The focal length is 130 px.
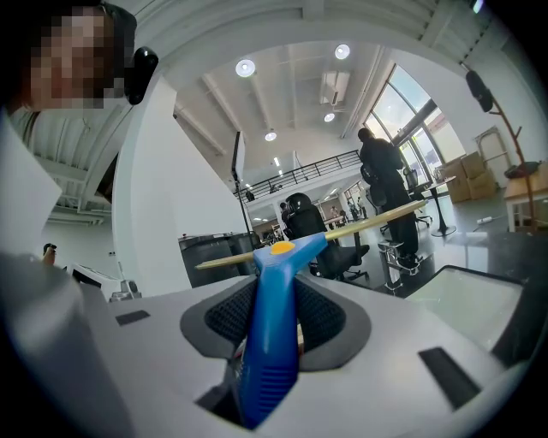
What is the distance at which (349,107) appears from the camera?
4124 mm

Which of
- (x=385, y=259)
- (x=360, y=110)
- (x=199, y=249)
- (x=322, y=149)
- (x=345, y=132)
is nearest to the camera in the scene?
(x=385, y=259)

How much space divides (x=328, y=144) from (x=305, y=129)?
147.0cm

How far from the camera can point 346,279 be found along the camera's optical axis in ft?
3.981

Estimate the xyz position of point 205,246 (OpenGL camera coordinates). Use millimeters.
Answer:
(-569, -254, -953)

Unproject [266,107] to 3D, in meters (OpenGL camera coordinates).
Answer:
(-0.384, 4.628, -4.586)

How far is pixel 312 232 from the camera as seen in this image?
1.106m

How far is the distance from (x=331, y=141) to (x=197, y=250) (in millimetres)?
7673

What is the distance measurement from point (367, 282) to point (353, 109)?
248.66 inches

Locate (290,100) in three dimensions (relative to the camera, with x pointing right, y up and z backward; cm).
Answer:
(62.2, 477.7, -431.4)

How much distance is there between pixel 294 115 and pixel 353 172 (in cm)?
387.0

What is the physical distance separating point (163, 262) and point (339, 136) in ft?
26.863

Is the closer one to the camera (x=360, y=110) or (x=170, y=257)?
(x=170, y=257)

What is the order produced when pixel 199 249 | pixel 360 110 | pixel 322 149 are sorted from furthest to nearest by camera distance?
1. pixel 322 149
2. pixel 360 110
3. pixel 199 249

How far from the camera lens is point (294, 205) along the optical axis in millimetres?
1168

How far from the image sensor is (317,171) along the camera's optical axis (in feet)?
20.356

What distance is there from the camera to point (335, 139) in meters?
6.053

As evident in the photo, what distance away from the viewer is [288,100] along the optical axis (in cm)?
432.4

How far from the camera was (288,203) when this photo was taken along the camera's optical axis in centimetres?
123.2

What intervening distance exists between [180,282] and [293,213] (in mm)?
1004

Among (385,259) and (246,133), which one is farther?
(246,133)

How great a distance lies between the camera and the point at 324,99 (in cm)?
393.5

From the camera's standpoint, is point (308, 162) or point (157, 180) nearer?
point (157, 180)
